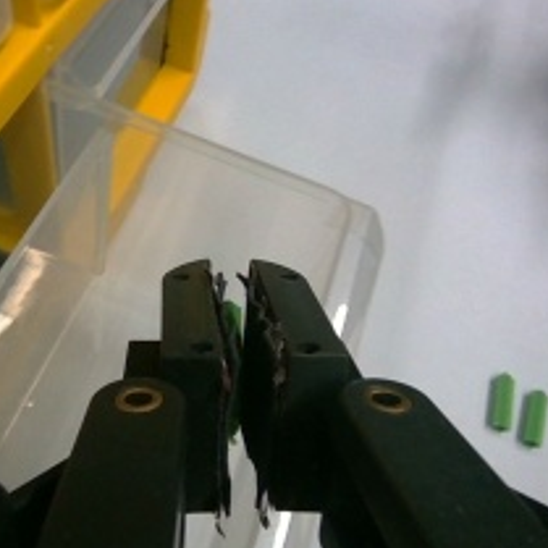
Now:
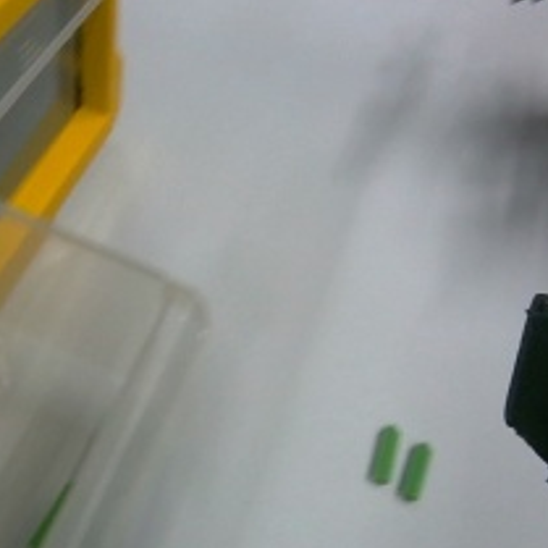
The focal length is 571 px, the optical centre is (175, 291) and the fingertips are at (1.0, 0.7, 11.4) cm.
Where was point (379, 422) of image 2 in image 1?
[490, 371]
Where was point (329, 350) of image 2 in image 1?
[431, 300]
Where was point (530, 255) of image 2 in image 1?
out of view
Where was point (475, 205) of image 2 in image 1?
out of view
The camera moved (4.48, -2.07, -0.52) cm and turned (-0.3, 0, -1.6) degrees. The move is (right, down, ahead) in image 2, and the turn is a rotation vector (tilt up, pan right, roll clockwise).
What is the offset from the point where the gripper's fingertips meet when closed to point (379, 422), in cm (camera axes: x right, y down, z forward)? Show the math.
Same point in image 1: (490, 371)
Lens distortion: small
Corrected for the turn = (490, 371) rotated by (0.3, 0, 1.6) degrees = (487, 377)
Parallax in x = 487 - 379 = 108 px
Pixels from centre = 487 - 175 = 312 px
Depth = (focal length * move right - pixels from centre * move ahead) / parallax = (571 * 4.48 - 312 * (-0.52)) / 108 = (2558.08 - (-162.24)) / 108 = 2720.32 / 108 = 25.2 cm
Right of the camera = (x - centre x) * depth / focal length = (379 - 175) * 25.2 / 571 = 9.0 cm
Down from the camera = (y - centre y) * depth / focal length = (422 - 291) * 25.2 / 571 = 5.8 cm
From the fingertips = (right, down, depth) - fingertips = (9.0, 5.8, 25.2) - (1.0, 0.7, 11.4) = (8.0, 5.1, 13.8) cm
Between the fingers? no
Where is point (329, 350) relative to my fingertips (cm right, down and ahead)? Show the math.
Same point in image 1: (431, 300)
Lens distortion: small
Corrected for the turn = (431, 300) rotated by (0.3, 0, 1.6) degrees = (431, 304)
Parallax in x = 431 - 329 = 102 px
Pixels from centre = 431 - 175 = 256 px
Depth = (focal length * move right - pixels from centre * move ahead) / parallax = (571 * 4.48 - 256 * (-0.52)) / 102 = (2558.08 - (-133.12)) / 102 = 2691.2 / 102 = 26.4 cm
Right of the camera = (x - centre x) * depth / focal length = (329 - 175) * 26.4 / 571 = 7.1 cm
Down from the camera = (y - centre y) * depth / focal length = (350 - 291) * 26.4 / 571 = 2.7 cm
From the fingertips = (right, down, depth) - fingertips = (7.1, 2.7, 26.4) - (1.0, 0.7, 11.4) = (6.1, 2.0, 15.0) cm
Between the fingers? no
